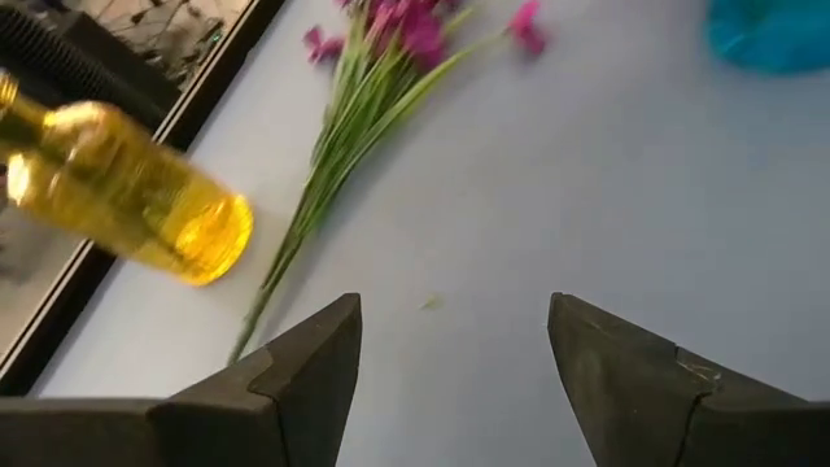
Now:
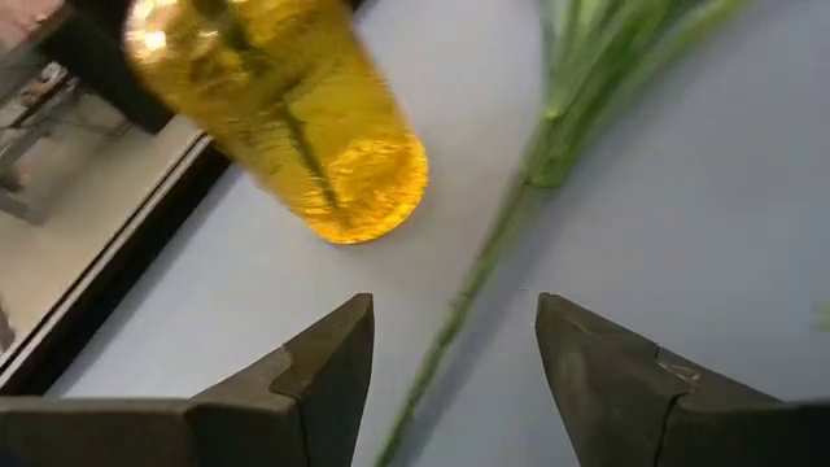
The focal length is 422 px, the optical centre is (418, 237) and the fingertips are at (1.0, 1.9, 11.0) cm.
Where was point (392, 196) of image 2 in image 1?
[224, 247]
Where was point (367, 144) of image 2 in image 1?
[200, 218]
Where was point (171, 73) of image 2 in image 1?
[39, 205]
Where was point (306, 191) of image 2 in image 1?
[162, 257]
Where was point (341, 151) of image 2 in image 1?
[183, 226]
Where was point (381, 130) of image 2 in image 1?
[206, 207]
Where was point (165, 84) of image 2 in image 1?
[38, 213]
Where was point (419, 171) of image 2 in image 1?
[242, 227]
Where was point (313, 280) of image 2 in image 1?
[185, 315]
